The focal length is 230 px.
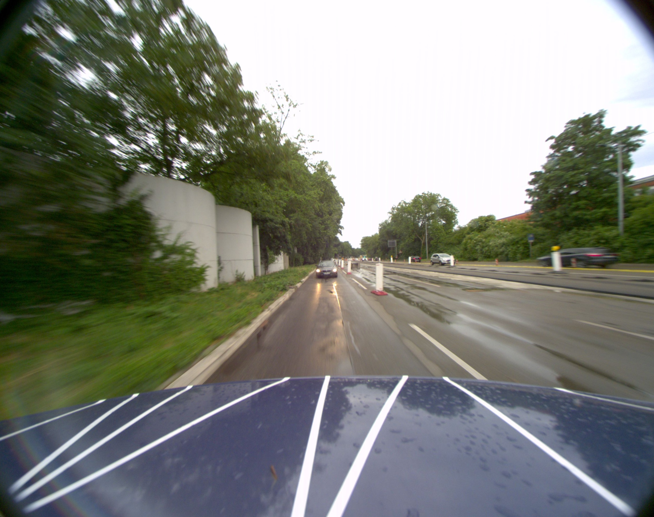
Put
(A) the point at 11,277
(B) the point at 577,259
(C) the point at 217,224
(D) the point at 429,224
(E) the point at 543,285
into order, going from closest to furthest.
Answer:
(A) the point at 11,277 → (E) the point at 543,285 → (C) the point at 217,224 → (B) the point at 577,259 → (D) the point at 429,224

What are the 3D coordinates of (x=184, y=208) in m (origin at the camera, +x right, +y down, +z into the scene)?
(-5.42, -1.97, 8.62)

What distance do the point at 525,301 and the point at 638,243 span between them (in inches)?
768

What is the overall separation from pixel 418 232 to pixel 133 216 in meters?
72.9

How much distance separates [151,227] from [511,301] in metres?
12.2

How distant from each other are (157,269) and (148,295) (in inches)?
34.4

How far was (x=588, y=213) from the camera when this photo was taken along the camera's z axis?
20888 mm

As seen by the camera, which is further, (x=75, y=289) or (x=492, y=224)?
(x=492, y=224)

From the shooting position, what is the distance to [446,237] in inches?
2157

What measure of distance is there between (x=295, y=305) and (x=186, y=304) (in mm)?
3467

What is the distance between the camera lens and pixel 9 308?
18.6 feet

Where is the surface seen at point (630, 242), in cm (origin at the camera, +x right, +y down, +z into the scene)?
(2391, -150, 1817)

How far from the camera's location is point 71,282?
6657 millimetres

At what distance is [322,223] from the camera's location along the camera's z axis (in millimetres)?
53890

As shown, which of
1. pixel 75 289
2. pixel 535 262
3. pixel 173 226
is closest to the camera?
pixel 75 289

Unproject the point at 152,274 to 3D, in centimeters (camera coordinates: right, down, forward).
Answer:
(-595, 44, 777)

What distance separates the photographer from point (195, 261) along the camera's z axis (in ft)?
29.5

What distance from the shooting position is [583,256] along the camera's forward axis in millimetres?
15835

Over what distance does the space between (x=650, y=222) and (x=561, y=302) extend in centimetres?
1976

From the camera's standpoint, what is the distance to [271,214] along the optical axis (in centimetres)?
1641

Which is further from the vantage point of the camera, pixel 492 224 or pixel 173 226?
pixel 492 224

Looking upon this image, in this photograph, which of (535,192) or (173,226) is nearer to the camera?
(173,226)

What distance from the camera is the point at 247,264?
13857mm
